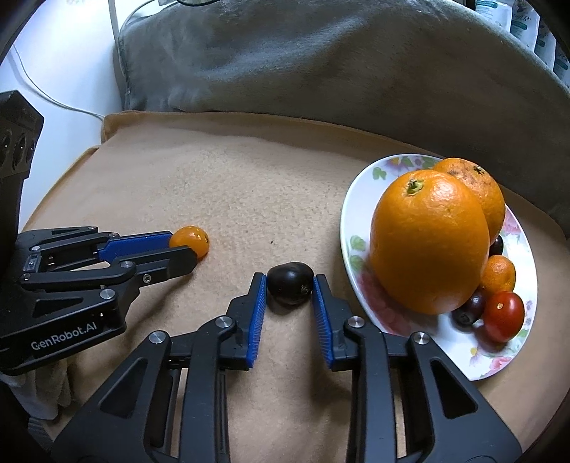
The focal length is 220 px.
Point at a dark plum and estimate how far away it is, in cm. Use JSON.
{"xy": [289, 282], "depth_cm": 11.3}
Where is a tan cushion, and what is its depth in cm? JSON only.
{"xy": [266, 183], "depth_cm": 18.3}
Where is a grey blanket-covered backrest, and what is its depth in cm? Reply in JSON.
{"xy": [420, 73], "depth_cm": 12.7}
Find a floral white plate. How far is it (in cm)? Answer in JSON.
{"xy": [394, 320], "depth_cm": 9.1}
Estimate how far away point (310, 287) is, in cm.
11.8
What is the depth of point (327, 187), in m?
0.177
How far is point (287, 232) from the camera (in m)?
0.153
